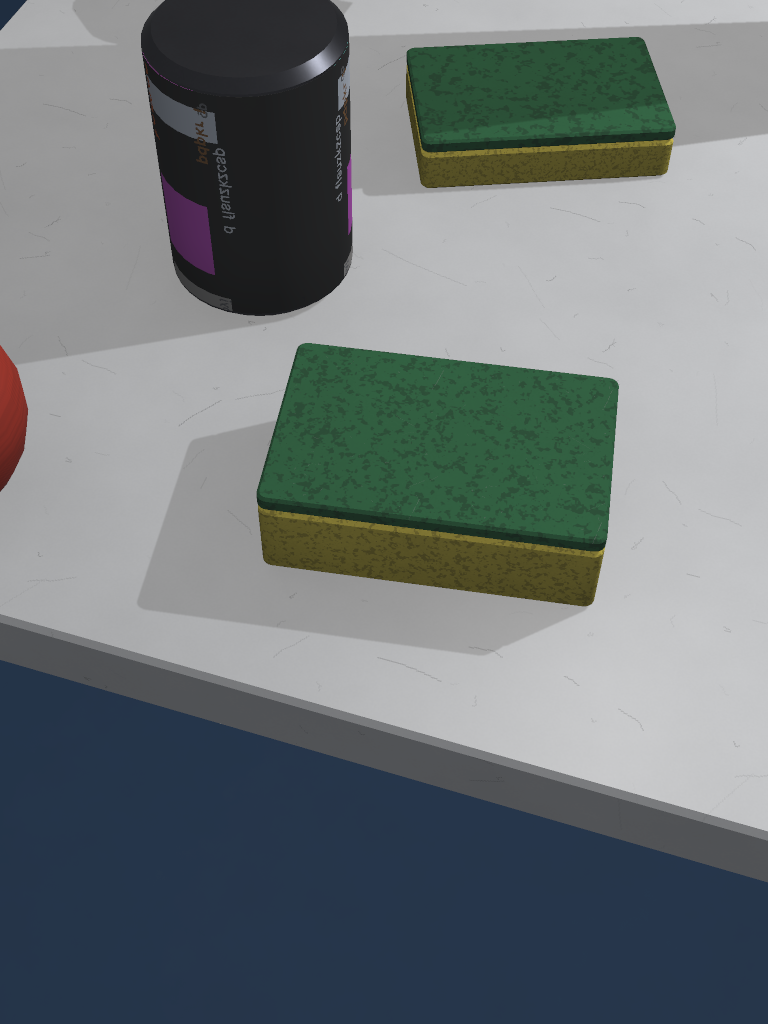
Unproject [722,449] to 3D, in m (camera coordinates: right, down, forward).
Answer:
(0.125, -0.023, 0.515)

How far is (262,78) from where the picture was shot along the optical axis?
47.4 cm

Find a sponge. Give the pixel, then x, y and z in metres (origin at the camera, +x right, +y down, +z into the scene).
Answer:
(537, 112), at (0.066, -0.173, 0.602)

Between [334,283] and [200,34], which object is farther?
[334,283]

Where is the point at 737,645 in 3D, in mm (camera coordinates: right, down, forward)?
(117, 44, 461)

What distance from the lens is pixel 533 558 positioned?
1.482 feet

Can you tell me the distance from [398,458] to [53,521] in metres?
0.13

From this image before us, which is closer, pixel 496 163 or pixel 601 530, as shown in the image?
pixel 601 530

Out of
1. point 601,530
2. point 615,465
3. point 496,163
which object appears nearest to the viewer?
point 601,530

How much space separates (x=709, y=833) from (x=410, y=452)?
154 mm

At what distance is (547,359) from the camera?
0.54m

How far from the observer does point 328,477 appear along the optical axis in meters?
0.46

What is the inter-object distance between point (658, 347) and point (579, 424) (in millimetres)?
94

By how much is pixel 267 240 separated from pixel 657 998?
1.00 m

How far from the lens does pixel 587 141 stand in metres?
0.59

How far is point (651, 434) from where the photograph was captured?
51.9 cm

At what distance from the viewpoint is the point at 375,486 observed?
17.88 inches

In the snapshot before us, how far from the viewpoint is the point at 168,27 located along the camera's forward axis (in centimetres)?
49.1
